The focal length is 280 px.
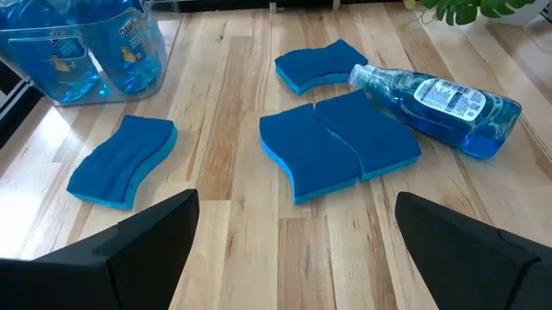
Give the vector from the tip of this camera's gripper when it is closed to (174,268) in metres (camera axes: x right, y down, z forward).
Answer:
(-0.042, 0.015, -0.024)

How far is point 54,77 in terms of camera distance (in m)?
0.32

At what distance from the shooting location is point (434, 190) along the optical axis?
258 millimetres

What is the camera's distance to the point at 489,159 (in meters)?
0.27

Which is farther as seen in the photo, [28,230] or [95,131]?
[95,131]

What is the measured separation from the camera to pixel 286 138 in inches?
11.28

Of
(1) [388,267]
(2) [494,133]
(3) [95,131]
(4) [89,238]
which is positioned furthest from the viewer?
(3) [95,131]

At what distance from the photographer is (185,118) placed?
0.33m

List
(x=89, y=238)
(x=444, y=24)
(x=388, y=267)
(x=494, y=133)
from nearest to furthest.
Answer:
1. (x=89, y=238)
2. (x=388, y=267)
3. (x=494, y=133)
4. (x=444, y=24)

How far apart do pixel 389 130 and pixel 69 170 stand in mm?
340

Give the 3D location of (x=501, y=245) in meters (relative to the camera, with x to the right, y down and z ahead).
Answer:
(0.053, 0.021, 0.065)

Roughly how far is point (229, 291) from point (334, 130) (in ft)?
0.58

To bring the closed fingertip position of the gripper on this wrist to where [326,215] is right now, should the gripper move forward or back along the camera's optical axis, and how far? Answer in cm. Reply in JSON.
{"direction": "forward", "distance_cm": 14.0}

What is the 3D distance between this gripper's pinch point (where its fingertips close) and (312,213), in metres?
0.15

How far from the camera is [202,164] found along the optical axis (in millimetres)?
291

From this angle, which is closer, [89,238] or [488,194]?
[89,238]

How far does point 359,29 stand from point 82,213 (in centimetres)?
43.4

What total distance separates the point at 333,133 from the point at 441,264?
0.690 ft

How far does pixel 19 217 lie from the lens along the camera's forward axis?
0.27 m

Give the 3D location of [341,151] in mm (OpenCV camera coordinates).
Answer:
(62, -6, 272)

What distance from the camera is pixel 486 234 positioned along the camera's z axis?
0.07 metres

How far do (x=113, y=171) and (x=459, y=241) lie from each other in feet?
0.95

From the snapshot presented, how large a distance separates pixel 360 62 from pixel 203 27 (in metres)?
0.27

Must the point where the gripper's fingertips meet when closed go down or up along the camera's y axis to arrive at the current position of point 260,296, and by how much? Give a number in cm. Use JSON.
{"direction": "down", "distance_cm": 8.7}

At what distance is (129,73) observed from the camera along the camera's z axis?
13.32 inches

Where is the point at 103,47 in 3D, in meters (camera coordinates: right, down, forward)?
(-0.193, -0.121, 0.305)

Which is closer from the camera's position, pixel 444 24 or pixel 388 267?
pixel 388 267
